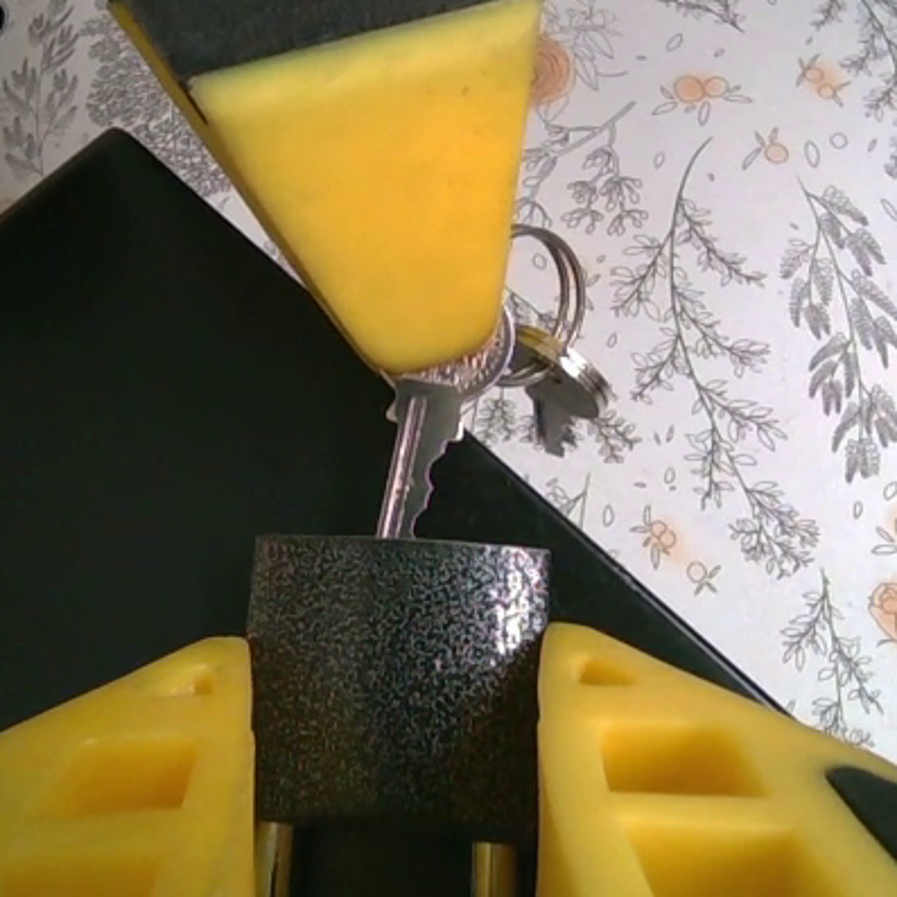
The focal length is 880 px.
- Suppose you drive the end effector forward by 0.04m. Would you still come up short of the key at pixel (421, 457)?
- no
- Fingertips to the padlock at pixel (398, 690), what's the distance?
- 0.009m
